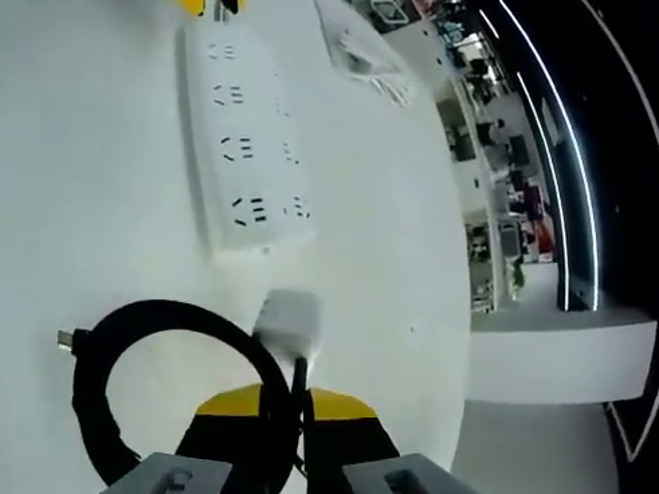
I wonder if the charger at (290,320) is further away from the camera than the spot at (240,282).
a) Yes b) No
b

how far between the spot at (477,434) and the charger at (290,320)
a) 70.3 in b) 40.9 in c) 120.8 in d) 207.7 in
c

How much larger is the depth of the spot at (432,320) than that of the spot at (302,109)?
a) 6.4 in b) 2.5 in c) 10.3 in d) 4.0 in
c

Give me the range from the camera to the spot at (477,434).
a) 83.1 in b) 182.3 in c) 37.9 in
a

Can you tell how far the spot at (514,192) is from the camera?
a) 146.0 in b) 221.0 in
a

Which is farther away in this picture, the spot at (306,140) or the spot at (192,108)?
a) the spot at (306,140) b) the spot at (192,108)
a

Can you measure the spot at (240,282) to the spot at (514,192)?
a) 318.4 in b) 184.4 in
b

